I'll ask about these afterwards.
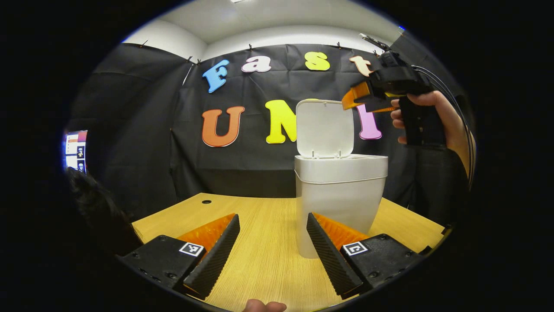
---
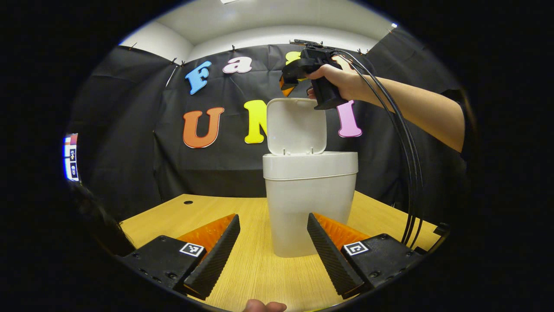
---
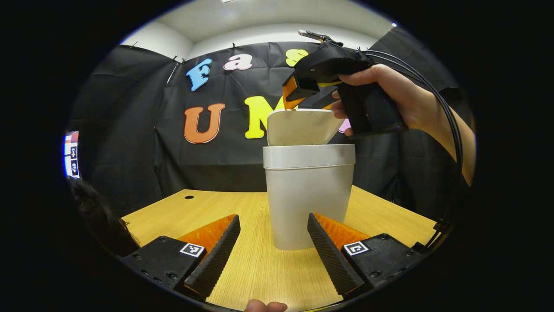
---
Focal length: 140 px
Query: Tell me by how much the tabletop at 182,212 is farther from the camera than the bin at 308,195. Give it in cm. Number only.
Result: 17.6
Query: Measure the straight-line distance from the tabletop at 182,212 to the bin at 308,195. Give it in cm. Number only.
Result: 48.6
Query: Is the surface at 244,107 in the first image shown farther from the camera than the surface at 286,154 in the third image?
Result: Yep.
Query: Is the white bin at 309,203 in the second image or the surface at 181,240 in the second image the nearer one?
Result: surface at 181,240 in the second image
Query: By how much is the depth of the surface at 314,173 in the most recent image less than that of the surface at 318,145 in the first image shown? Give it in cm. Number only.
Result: 15.5
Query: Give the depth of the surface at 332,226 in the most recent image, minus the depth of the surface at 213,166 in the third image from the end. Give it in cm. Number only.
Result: -62.7
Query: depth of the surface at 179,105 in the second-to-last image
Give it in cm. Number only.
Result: 69.7
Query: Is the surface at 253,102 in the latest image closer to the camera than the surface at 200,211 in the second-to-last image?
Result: Nope.
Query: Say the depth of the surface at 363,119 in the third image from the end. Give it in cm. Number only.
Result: 64.2
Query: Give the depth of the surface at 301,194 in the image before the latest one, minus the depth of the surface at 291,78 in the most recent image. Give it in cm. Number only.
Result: 6.4
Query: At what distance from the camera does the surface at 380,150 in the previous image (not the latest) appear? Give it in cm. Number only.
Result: 69.1
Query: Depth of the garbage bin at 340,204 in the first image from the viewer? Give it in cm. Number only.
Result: 21.4
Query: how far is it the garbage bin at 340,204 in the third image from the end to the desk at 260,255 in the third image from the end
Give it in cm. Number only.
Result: 24.7
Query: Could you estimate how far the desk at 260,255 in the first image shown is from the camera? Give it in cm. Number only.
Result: 26.8
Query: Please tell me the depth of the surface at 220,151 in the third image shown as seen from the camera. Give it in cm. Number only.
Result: 70.4
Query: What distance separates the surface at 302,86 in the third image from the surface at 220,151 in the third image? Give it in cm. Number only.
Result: 64.7
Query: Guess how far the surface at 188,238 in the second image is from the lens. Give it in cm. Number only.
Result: 8.0
